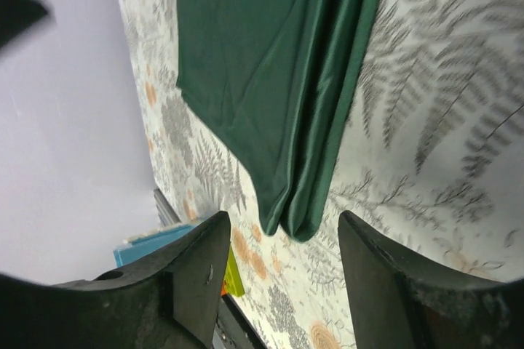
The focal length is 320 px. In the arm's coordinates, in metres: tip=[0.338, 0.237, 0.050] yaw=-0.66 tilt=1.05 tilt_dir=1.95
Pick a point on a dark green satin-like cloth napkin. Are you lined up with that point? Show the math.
Dark green satin-like cloth napkin: at (272, 51)
Spot straight below the gripper: (354, 191)
Gap right in the image: about -0.072 m
Gap up in the image: about 0.070 m
Image right, in the arm's axes = (cos(yaw), sin(yaw)) = (cos(-0.66), sin(-0.66)) = (0.790, -0.613)
Image up, in the arm's axes = (-sin(yaw), cos(yaw)) = (0.613, 0.790)
Move = gap right * image right + gap up * image up = -0.072 * (0.790, -0.613) + 0.070 * (0.613, 0.790) = (-0.014, 0.099) m
New position = tip + move = (0.338, 0.237) + (-0.014, 0.099) = (0.324, 0.336) m
Length of the move = sqrt((-0.014)^2 + 0.099^2) = 0.100 m
Lined up (within 0.02 m)? 0.100 >= 0.02, so no
